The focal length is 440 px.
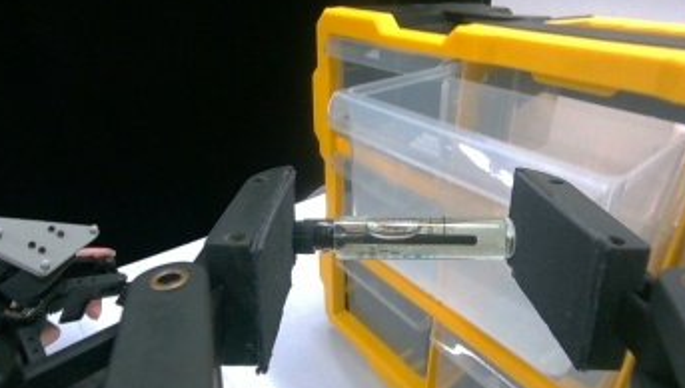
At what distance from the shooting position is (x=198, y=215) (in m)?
1.397

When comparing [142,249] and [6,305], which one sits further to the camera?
[142,249]

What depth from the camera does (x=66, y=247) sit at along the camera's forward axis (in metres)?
0.318

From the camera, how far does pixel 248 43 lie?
1.260 meters

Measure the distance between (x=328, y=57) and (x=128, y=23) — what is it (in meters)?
0.962

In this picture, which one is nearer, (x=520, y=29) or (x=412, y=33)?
(x=520, y=29)

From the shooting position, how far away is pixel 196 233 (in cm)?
142.4

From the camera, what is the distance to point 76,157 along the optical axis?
3.712 feet

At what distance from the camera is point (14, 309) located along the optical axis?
0.312 metres

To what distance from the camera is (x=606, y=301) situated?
0.220 ft

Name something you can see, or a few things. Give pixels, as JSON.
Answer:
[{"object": "small glass vial", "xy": [420, 239]}, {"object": "clear drawer", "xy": [500, 155]}]

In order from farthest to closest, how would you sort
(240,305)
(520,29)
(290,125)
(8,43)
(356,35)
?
(290,125), (8,43), (356,35), (520,29), (240,305)

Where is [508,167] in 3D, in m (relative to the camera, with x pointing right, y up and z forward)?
(0.047, 0.008, 0.121)

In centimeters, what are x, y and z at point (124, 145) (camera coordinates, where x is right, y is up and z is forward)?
(-58.2, 13.2, 118.5)

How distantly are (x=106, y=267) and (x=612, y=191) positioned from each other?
1.318 feet

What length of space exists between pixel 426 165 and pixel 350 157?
0.672 ft

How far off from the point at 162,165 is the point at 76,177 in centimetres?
21.2

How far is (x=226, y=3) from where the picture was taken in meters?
1.181
